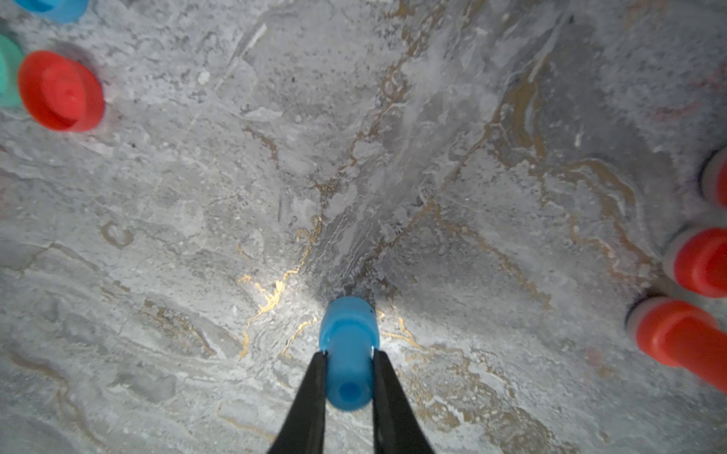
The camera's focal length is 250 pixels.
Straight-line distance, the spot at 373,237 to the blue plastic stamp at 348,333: four centimetres.
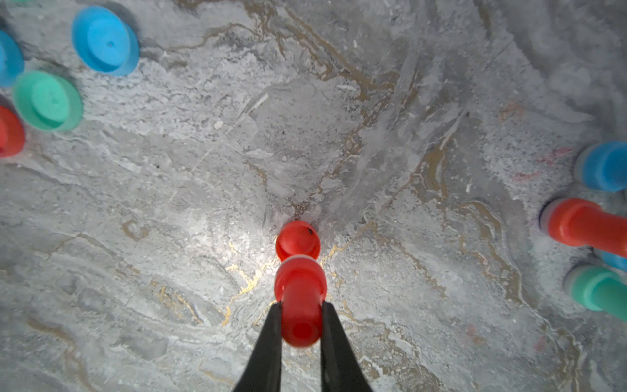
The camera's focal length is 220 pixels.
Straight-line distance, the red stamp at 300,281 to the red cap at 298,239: three centimetres.
